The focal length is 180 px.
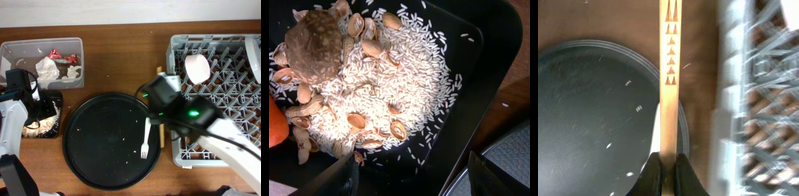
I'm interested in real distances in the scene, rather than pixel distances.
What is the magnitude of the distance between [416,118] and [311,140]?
0.336 ft

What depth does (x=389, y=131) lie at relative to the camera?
0.560 ft

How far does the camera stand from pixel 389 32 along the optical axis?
0.491ft

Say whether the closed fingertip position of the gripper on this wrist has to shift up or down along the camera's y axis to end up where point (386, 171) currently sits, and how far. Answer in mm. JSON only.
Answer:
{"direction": "down", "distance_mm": 43}

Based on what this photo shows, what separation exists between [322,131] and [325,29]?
0.093m

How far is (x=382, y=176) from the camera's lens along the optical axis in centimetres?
18.3

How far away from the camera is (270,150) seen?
0.164m

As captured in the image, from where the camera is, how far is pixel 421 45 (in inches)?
5.96

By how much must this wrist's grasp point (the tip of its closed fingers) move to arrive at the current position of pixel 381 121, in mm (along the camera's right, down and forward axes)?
(-24, -12, 71)

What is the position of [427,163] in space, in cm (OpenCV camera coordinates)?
(2.8, 6.7, 17.8)

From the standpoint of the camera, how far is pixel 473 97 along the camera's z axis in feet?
0.477

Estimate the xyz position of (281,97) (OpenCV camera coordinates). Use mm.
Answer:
(-107, 0, 171)

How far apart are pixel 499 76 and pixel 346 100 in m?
0.125

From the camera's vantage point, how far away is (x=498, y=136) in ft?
0.564

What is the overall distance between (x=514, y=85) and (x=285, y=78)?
0.692ft

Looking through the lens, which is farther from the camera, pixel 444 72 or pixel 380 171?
pixel 380 171

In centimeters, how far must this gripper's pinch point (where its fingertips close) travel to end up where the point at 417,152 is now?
8.7

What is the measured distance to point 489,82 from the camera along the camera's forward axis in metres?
0.130

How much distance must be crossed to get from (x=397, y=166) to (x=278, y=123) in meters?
0.114

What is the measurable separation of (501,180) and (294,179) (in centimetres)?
15.6

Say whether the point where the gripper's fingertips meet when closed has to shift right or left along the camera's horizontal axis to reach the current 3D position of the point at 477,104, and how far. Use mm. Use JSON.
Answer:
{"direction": "right", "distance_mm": 55}

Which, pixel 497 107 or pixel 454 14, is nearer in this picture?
pixel 454 14

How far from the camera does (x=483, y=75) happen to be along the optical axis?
0.141 m

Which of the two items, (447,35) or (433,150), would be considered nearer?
(447,35)

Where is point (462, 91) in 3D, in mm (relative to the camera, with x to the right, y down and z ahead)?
(59, -6, 160)
